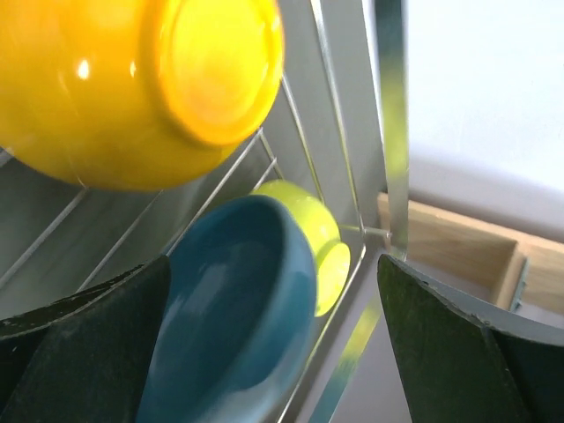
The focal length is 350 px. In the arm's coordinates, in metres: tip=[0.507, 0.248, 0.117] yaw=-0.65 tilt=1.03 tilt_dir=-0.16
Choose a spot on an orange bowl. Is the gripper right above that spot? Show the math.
Orange bowl: at (115, 88)
Spot straight below the gripper: (147, 211)
Error right in the picture ≈ -0.049 m
Error up in the picture ≈ 0.073 m
Picture right, in the arm's axes = (cos(yaw), sin(yaw)) = (cos(-0.65), sin(-0.65)) = (0.796, -0.605)
Picture up, in the arm's axes = (-sin(yaw), cos(yaw)) = (0.605, 0.796)
Move = error right × picture right + error up × picture up = -0.049 × (0.796, -0.605) + 0.073 × (0.605, 0.796) = (0.005, 0.088) m
Goal = tip + move = (0.507, 0.248) + (0.005, 0.088) = (0.512, 0.336) m
Length of the move = √(0.005² + 0.088²) = 0.088 m
Lined up (within 0.02 m)? 0.088 ≥ 0.02, so no
